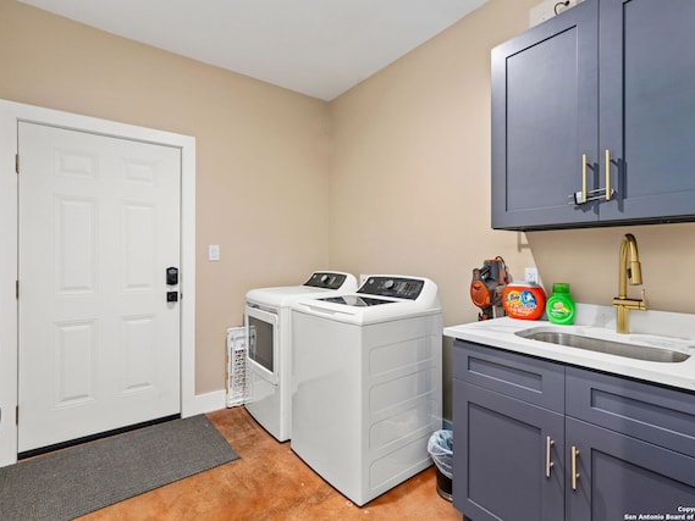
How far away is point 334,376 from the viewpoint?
6.33ft

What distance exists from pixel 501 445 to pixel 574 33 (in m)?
1.67

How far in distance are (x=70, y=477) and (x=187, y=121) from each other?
2343mm

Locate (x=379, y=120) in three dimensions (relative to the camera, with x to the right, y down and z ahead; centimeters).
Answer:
(25, -111, 296)

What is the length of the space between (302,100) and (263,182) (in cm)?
87

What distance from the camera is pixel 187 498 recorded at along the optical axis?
1.86 metres

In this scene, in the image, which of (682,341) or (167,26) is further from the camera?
(167,26)

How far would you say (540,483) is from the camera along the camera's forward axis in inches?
53.8

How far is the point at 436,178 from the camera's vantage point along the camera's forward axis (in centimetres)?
251

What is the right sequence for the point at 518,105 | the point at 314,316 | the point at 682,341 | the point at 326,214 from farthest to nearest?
the point at 326,214 → the point at 314,316 → the point at 518,105 → the point at 682,341

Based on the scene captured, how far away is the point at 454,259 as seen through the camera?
240 cm

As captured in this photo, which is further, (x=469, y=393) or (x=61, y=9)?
(x=61, y=9)

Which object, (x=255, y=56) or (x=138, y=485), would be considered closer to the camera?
(x=138, y=485)

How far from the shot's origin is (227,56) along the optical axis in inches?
107

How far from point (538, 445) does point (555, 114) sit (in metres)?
1.32

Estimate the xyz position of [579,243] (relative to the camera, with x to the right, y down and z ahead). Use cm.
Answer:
(112, -8, 183)

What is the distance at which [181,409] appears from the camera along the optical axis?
2.71 metres

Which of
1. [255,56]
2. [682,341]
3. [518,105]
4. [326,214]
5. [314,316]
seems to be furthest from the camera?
[326,214]

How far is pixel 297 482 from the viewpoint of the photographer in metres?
2.00

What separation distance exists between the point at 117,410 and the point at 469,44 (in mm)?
3257

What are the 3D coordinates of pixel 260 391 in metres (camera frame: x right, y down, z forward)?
(-0.62, 0.93, 2.64)

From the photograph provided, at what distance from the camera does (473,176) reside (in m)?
2.29

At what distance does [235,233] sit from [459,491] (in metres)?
2.27
